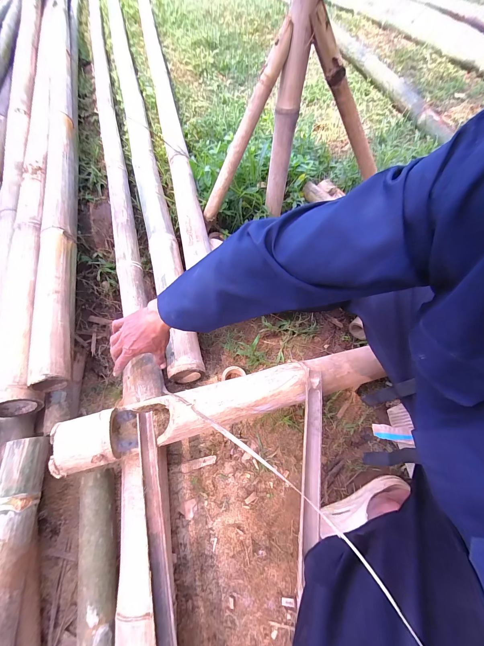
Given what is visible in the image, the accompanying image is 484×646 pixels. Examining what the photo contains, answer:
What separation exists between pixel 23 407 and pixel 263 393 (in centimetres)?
47.7

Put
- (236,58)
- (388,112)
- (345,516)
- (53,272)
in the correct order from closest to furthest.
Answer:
(345,516), (53,272), (388,112), (236,58)

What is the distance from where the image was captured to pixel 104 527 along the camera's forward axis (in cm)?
45.2

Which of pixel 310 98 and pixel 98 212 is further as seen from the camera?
pixel 310 98

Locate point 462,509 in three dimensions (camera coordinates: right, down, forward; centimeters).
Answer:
(19.7, 16.6, 22.2)

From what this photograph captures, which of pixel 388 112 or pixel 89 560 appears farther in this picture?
pixel 388 112

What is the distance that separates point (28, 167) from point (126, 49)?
109.5 centimetres

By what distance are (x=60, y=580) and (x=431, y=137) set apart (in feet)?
5.74

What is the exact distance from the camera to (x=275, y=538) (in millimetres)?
509

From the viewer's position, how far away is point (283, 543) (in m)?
0.51

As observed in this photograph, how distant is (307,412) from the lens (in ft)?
1.71

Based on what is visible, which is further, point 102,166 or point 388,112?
point 388,112

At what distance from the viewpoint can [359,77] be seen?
4.029 ft

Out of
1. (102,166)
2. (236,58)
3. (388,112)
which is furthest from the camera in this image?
(236,58)

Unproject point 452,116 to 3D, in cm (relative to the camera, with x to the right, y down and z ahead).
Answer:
(95.0, -93.3, 112.2)

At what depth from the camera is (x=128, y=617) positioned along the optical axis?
37.5 cm

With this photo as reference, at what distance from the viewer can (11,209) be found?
0.70 m

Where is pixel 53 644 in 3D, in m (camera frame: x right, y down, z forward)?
(-0.308, 0.524, 0.406)

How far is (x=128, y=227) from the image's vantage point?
71.0cm

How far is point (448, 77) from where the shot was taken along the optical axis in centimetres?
124.9

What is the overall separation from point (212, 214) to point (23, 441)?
0.68 m

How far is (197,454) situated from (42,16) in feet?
7.47

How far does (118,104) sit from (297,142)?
83.2 cm
